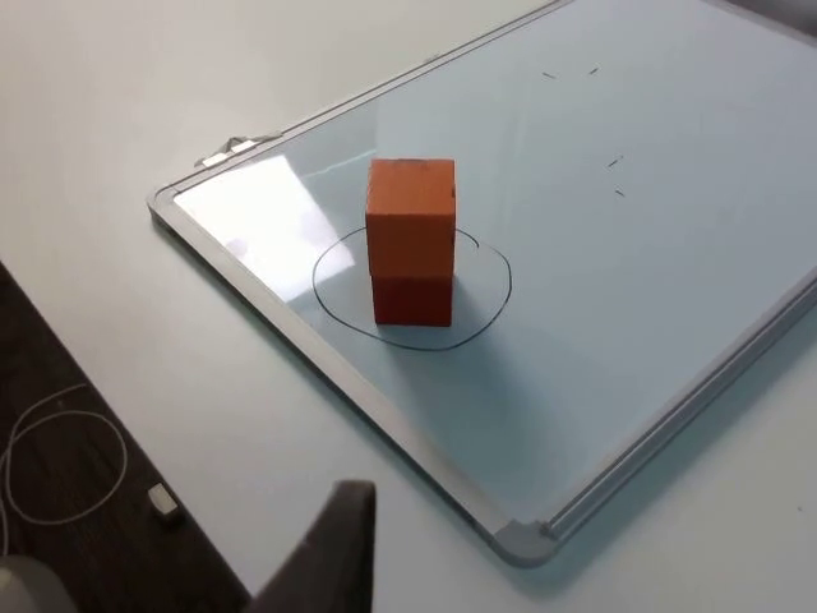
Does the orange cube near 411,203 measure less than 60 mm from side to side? yes
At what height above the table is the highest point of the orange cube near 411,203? 107 mm
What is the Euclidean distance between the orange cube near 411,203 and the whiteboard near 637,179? 251 mm
